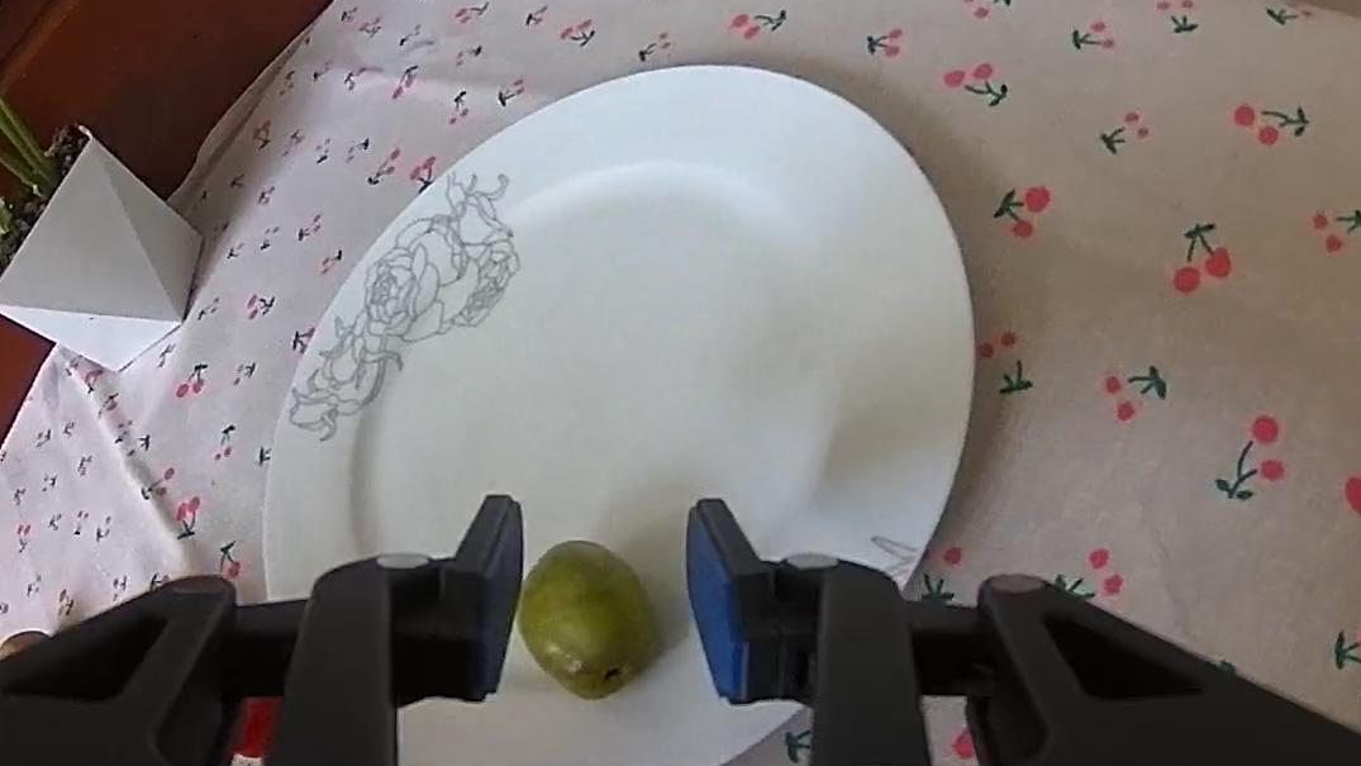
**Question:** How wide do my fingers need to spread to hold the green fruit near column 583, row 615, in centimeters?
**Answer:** 2.7 centimeters.

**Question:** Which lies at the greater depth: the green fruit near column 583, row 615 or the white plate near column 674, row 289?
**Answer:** The white plate.

